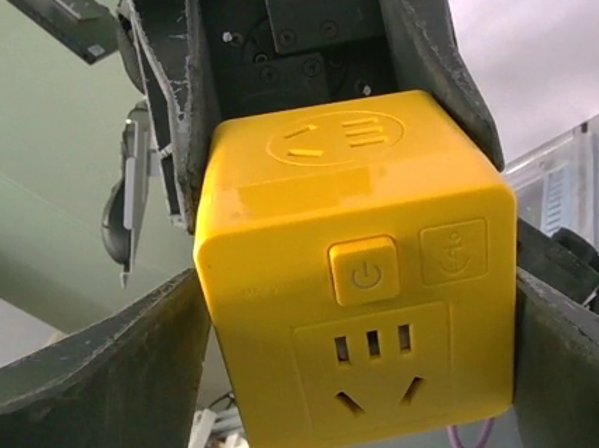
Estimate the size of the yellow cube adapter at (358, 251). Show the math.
Actual size ~ 7.6 cm
Edges: (331, 104), (393, 435)
Size in the image = sqrt((393 - 331)**2 + (435 - 104)**2) = 337 px
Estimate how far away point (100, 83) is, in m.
1.280
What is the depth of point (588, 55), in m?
0.664
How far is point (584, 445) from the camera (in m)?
0.092
